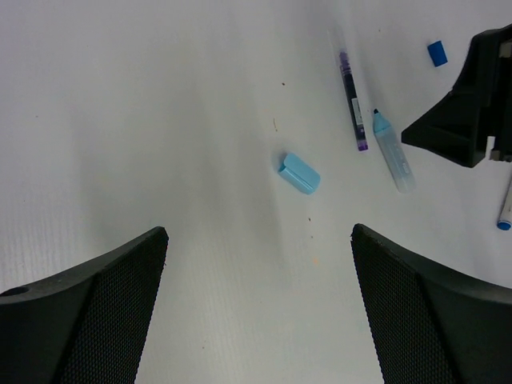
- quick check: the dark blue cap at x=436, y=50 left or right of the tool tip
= right
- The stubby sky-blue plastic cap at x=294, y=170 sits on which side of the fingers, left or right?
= right
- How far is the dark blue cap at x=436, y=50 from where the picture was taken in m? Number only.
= 0.422
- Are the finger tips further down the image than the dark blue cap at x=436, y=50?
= yes
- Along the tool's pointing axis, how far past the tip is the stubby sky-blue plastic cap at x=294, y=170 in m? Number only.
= 0.120
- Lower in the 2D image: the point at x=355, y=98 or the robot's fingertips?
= the robot's fingertips
